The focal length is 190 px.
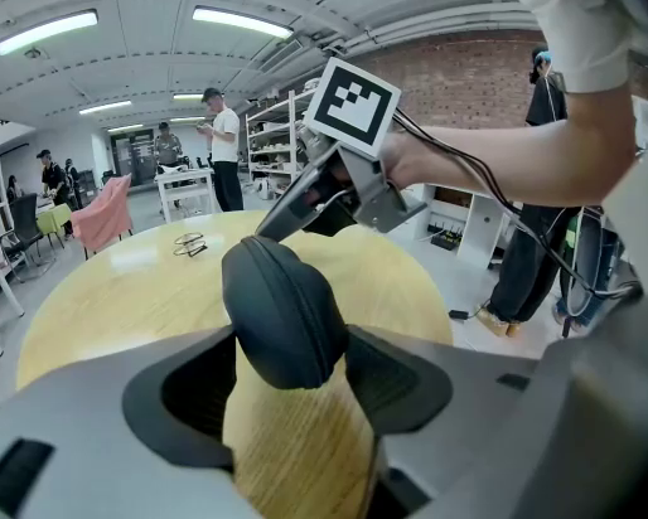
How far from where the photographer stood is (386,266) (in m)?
0.30

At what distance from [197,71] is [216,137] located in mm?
2942

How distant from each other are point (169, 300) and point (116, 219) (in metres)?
2.13

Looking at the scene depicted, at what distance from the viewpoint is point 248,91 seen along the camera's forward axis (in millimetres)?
3835

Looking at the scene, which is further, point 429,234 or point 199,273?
point 429,234

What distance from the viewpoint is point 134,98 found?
7.257ft

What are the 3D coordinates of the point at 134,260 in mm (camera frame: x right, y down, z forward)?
(-334, 11, 240)

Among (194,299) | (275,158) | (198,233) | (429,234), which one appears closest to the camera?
(194,299)

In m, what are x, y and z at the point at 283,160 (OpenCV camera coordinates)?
(-0.780, -1.988, 3.431)

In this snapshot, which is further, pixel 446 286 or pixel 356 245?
pixel 446 286

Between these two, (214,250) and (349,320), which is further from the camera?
(214,250)

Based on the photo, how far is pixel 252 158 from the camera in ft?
14.10

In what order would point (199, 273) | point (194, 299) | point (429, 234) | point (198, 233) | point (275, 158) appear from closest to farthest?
point (194, 299), point (199, 273), point (198, 233), point (429, 234), point (275, 158)

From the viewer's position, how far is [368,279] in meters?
0.27

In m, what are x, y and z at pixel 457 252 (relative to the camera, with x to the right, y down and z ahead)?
(1.610, -0.050, 2.144)

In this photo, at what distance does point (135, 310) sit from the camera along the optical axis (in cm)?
15.7

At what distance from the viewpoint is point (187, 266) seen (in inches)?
9.79

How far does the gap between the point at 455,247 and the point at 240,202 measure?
2.75m

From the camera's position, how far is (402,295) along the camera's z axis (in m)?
0.24

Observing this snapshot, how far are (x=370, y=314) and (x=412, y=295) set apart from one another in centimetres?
7.1

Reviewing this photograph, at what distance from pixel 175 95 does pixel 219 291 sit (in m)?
5.31

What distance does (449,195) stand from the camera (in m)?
2.09

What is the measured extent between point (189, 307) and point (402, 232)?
2432 millimetres
